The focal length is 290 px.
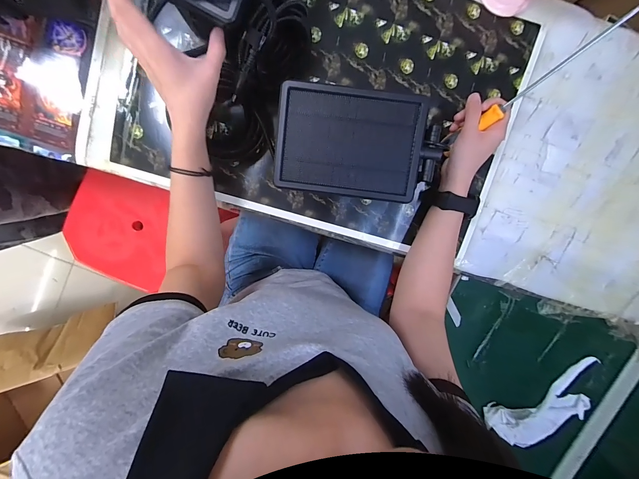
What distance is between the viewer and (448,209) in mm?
433

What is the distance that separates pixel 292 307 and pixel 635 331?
2.184 ft

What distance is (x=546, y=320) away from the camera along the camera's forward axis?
0.531 metres

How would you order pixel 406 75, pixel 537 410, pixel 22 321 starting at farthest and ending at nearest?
pixel 22 321, pixel 537 410, pixel 406 75

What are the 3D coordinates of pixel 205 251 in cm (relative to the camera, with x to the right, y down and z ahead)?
(-15.9, 1.6, 40.3)

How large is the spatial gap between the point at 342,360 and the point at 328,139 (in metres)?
0.236

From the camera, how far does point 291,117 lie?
32.6cm

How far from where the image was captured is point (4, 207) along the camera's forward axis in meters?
0.609

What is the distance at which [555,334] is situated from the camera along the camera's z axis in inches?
21.07

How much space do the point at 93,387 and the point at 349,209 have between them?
372mm

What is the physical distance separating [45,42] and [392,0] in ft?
1.600

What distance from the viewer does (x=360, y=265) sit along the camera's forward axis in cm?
64.7

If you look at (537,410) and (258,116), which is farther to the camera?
(537,410)

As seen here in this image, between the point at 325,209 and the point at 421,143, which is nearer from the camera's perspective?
the point at 421,143

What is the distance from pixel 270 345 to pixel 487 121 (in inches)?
15.84

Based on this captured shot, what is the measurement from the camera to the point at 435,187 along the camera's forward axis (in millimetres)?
454

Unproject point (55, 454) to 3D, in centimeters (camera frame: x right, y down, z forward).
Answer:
(-14.8, 12.1, 16.2)

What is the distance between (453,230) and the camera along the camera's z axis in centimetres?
43.8

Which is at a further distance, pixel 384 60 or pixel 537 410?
pixel 537 410

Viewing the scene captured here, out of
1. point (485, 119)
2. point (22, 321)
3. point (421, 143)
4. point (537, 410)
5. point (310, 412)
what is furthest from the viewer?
point (22, 321)

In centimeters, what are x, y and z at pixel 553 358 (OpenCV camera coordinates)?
(44.2, 22.5, 54.5)

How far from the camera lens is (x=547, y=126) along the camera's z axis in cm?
45.7

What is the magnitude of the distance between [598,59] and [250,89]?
1.755ft
